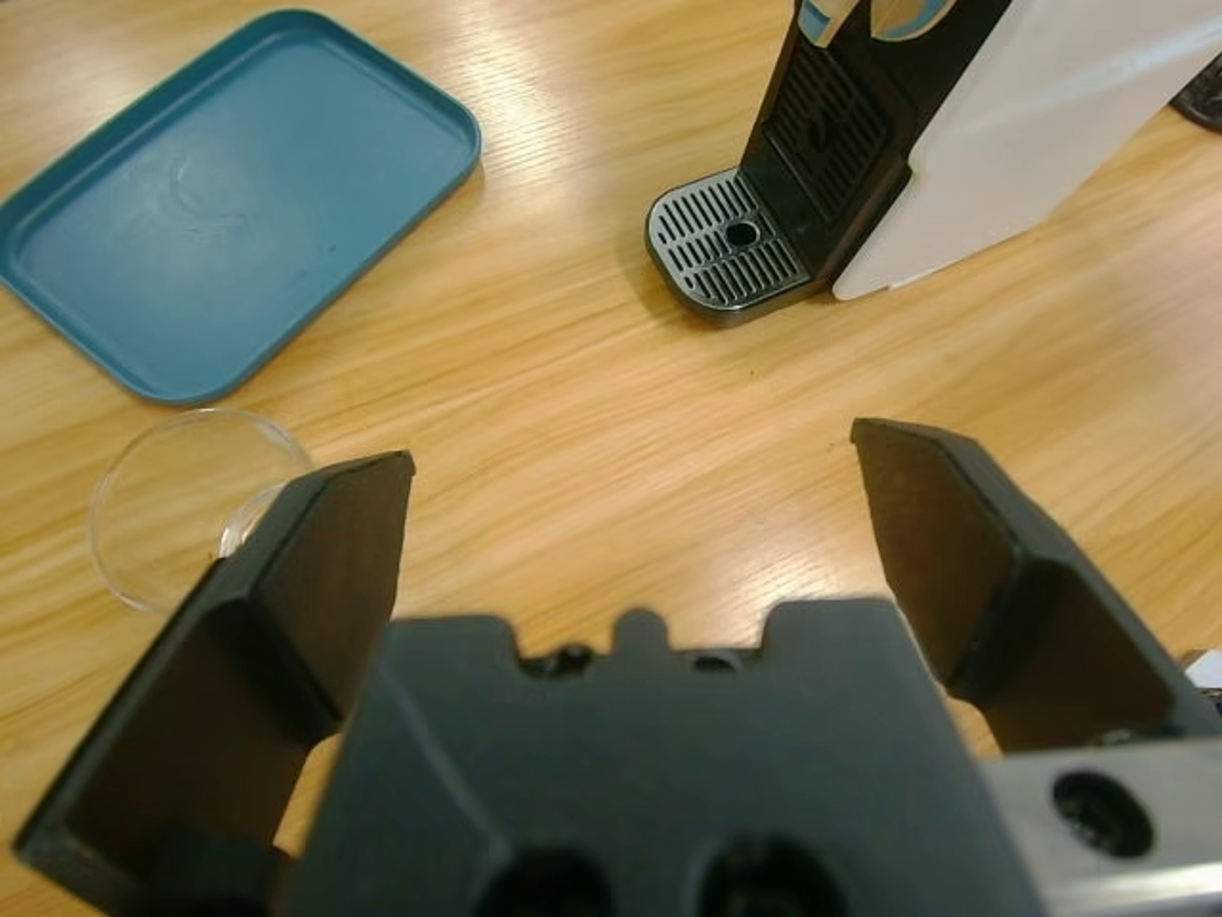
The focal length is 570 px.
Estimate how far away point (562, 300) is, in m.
0.323
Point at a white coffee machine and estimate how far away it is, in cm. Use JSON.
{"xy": [993, 115], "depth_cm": 22.4}
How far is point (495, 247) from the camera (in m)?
0.327
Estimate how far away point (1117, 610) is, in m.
0.064
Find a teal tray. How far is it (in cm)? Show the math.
Pixel: (231, 191)
Edges: (69, 342), (384, 55)
Span in pixels = √((384 − 69)² + (342 − 55)²) = 426 px
Physical span ≈ 24.0 cm
Distance = focal length × physical span / span in pixels = 570 × 24.0 / 426 = 32.1 cm
